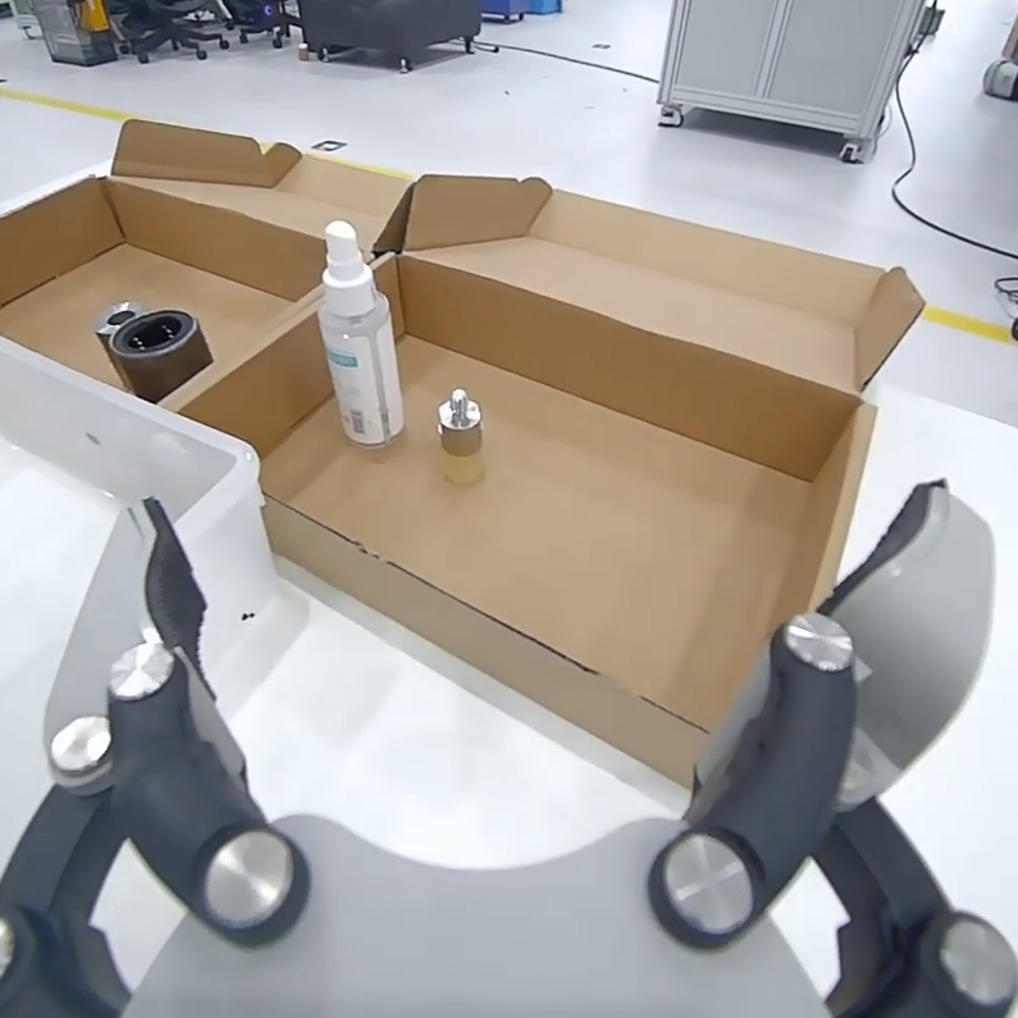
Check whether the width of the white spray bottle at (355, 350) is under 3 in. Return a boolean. true
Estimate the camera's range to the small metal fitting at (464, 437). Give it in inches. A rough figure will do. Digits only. 14
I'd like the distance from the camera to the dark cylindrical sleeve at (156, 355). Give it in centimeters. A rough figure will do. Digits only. 35
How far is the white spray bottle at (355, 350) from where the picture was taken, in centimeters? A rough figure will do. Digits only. 34
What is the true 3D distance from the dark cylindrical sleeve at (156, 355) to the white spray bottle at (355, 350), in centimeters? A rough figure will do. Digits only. 12
